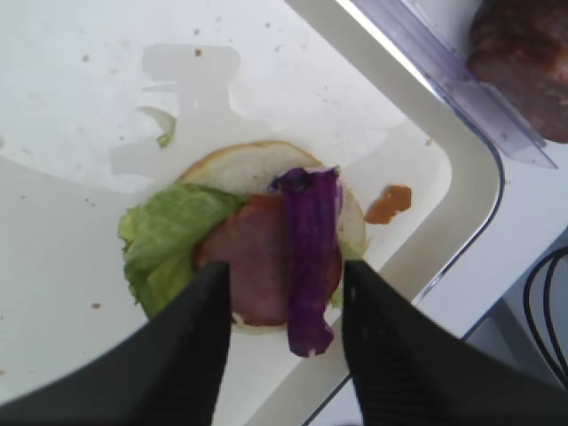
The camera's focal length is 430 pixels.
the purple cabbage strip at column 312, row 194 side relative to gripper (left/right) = right
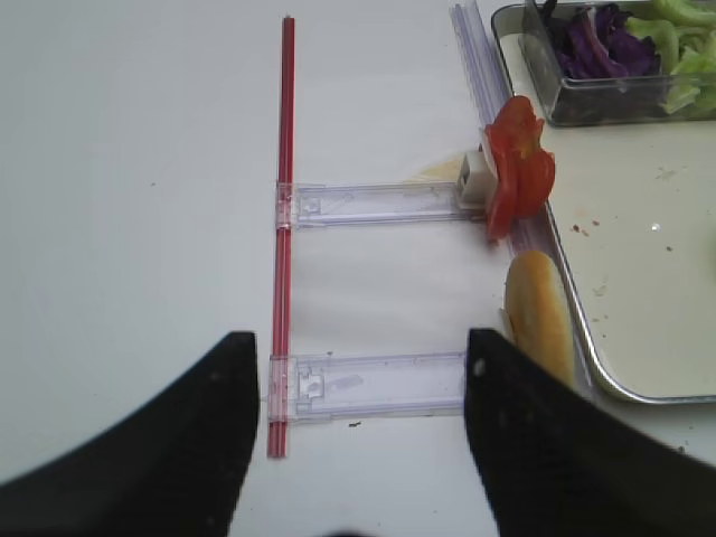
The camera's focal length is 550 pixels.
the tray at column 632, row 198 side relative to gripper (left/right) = right
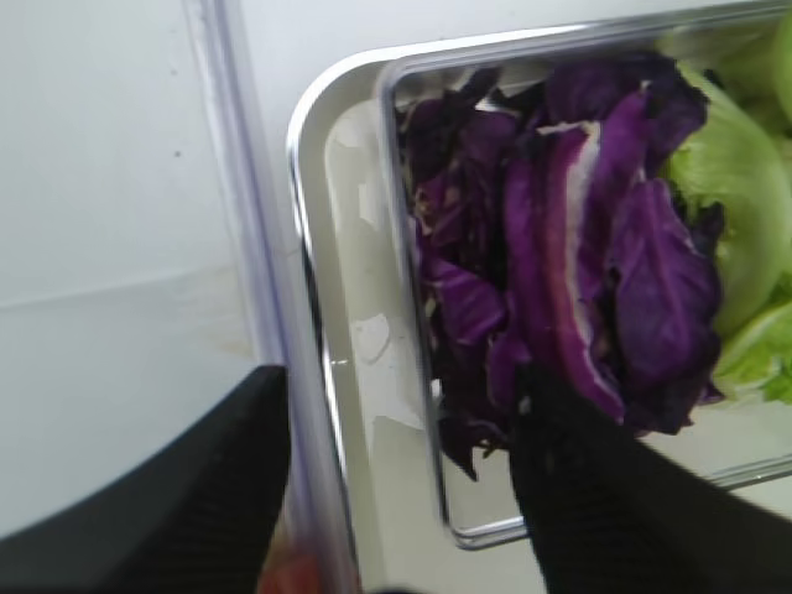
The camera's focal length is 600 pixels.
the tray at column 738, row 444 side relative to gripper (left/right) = right
